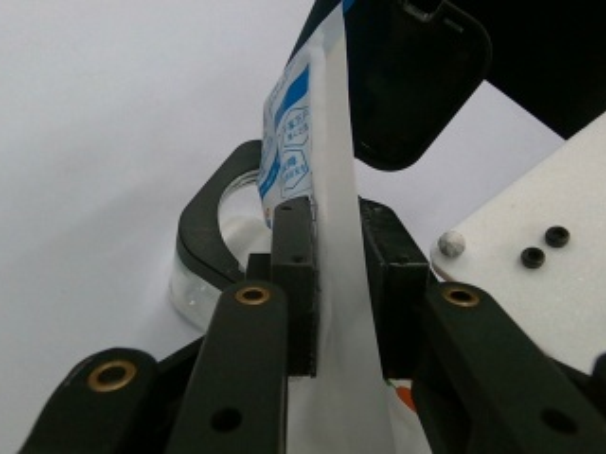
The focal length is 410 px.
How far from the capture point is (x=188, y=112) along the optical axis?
0.970 ft

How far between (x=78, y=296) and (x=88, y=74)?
16.5 cm

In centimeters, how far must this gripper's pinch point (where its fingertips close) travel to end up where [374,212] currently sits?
1.5

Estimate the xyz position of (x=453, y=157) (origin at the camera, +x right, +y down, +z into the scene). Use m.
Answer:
(0.133, -0.061, 0.369)

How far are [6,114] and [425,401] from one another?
0.288 meters

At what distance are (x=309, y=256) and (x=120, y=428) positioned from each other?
0.044 meters

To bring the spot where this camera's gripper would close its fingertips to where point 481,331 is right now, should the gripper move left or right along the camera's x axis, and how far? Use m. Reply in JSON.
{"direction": "right", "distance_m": 0.022}

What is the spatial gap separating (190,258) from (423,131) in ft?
0.368

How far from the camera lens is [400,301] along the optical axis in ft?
0.266

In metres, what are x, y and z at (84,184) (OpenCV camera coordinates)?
(-0.132, -0.026, 0.242)

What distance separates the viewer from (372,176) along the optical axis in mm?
324

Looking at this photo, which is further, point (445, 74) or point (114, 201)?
point (114, 201)

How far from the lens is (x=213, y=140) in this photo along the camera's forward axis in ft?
0.953

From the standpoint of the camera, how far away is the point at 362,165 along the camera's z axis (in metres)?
0.326

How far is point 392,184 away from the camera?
0.327 meters

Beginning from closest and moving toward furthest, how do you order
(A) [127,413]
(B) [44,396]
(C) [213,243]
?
(A) [127,413] < (C) [213,243] < (B) [44,396]

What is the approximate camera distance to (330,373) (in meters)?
0.082

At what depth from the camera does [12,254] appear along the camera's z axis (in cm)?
21.0

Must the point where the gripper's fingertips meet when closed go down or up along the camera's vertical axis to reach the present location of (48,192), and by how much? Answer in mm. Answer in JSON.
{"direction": "up", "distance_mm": 22}

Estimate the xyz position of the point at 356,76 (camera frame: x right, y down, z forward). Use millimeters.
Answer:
(23, -65, 177)

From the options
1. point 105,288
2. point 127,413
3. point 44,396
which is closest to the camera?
point 127,413

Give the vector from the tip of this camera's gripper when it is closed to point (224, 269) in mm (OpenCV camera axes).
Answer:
(-36, 14, 45)

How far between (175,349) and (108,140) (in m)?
0.143

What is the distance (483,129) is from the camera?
40.7cm

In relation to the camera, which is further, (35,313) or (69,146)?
(69,146)

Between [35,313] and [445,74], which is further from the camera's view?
[35,313]

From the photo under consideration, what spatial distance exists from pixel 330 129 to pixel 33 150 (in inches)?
8.58
